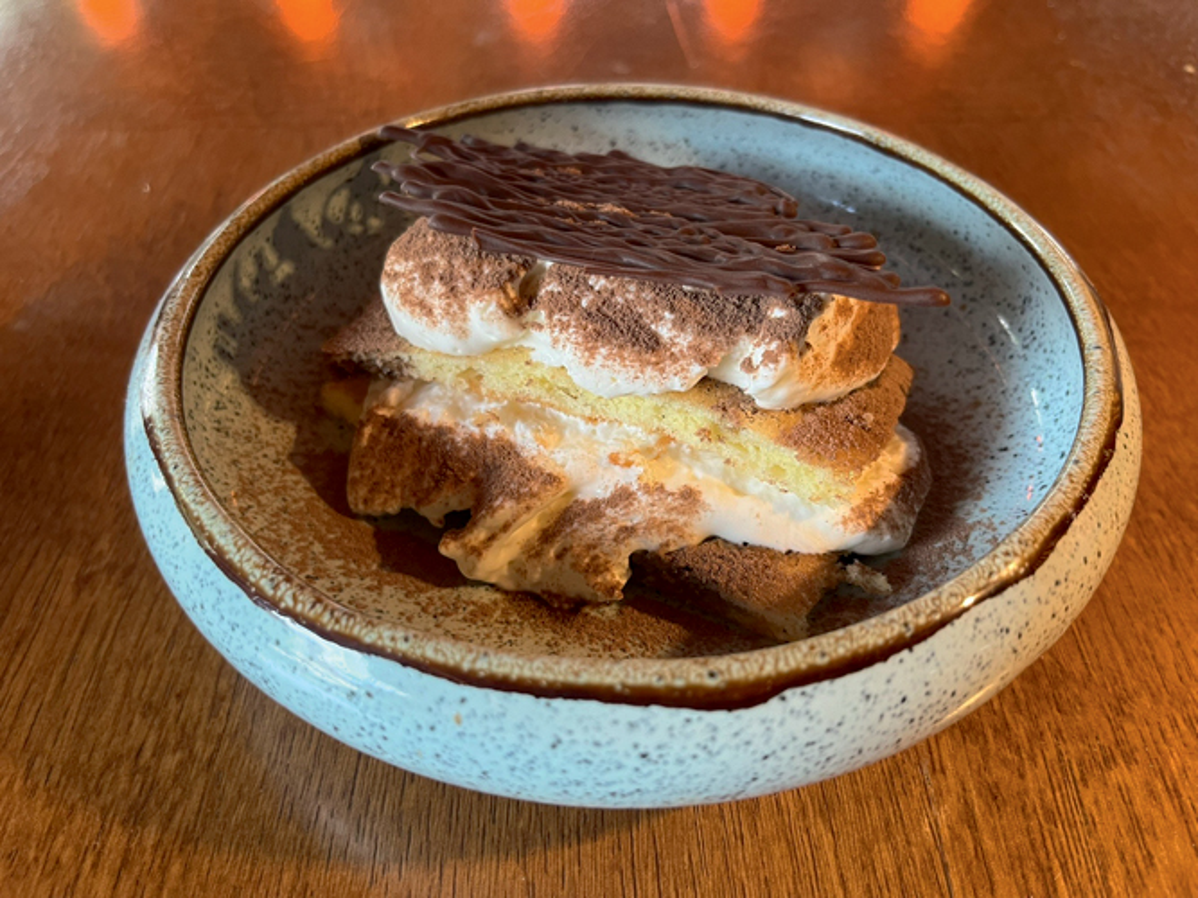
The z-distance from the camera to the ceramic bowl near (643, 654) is twenty-one centimetres.
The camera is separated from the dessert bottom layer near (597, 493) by twenty-two centimetres.
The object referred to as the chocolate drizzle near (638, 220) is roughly eleven centimetres long.
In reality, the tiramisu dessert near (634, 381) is eleven centimetres wide.
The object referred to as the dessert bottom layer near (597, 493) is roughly eleven centimetres long.
